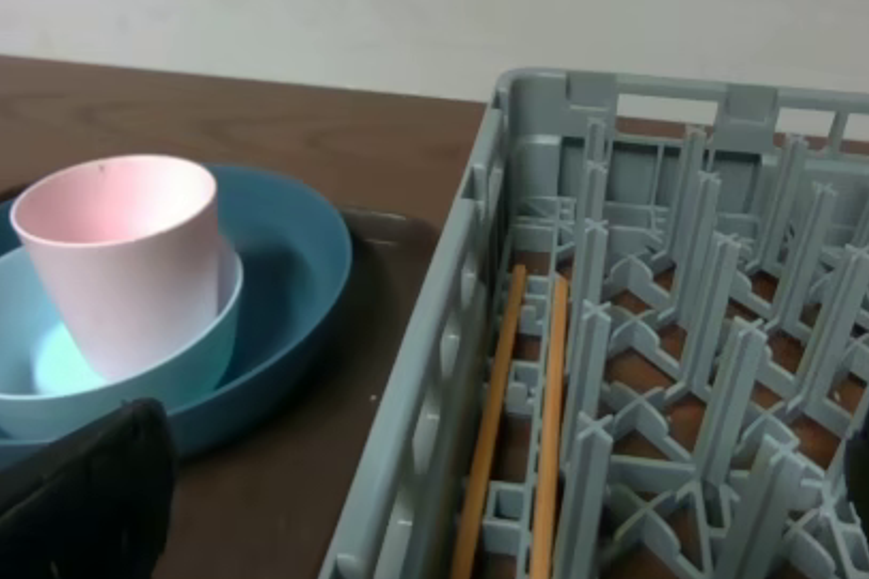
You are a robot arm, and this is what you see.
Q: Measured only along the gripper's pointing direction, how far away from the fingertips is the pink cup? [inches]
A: 8.1 inches
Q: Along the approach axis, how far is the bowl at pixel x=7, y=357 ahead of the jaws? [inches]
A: 6.5 inches
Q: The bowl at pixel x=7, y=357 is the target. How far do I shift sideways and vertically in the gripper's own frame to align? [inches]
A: left 8.3 inches and down 4.3 inches
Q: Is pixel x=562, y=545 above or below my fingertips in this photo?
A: below
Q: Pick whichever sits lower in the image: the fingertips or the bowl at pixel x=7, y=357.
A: the fingertips
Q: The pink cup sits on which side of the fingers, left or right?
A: left
